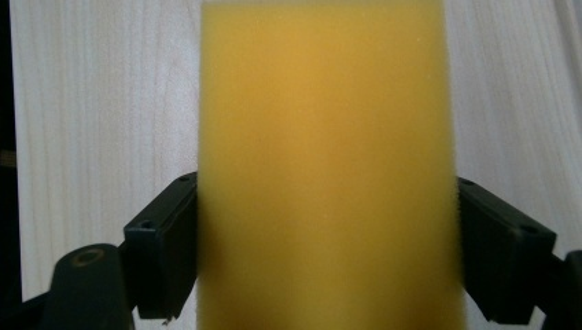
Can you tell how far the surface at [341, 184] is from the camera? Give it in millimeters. ~66 mm
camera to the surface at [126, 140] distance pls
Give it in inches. ~4.6 in
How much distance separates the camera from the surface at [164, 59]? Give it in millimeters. ~120 mm
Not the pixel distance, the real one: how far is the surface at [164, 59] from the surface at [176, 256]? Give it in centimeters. ~8.7 cm
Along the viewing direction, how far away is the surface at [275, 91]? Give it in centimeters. ~6.8 cm
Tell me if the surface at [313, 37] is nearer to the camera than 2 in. nope
